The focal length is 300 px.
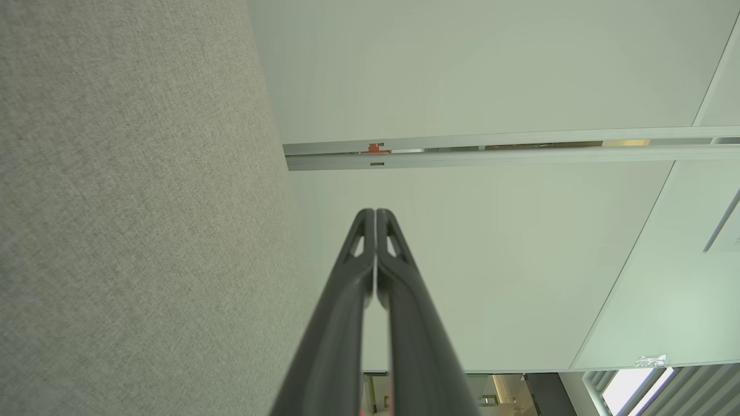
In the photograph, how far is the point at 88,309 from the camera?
0.140 m

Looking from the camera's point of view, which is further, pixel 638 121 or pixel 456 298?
pixel 456 298

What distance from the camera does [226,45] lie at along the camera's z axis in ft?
0.859

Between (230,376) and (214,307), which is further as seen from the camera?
(230,376)

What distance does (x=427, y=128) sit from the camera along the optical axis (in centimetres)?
68.4

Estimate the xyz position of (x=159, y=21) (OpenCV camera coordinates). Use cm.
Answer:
(-13.8, -12.2, 18.3)

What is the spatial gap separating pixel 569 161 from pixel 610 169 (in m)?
0.103

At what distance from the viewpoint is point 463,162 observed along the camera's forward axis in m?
0.717

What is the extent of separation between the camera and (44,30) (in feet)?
0.386

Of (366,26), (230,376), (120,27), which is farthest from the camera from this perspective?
(366,26)

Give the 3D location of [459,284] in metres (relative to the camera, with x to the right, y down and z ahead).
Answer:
(0.281, 0.239, 0.937)

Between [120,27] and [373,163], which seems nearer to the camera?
[120,27]

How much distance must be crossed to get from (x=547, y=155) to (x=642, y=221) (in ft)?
1.136

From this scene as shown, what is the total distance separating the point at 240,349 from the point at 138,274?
0.141 m

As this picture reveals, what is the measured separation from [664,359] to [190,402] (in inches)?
59.67

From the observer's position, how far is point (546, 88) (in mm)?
612

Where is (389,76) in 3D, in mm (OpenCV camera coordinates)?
(43, -282, 628)

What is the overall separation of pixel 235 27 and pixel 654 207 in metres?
0.983

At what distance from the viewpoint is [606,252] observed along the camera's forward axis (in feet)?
2.699

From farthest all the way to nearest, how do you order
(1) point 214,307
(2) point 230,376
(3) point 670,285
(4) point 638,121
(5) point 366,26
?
(3) point 670,285
(4) point 638,121
(5) point 366,26
(2) point 230,376
(1) point 214,307

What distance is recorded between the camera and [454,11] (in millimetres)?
552

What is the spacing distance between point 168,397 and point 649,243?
107.4cm

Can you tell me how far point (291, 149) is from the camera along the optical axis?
0.737 m
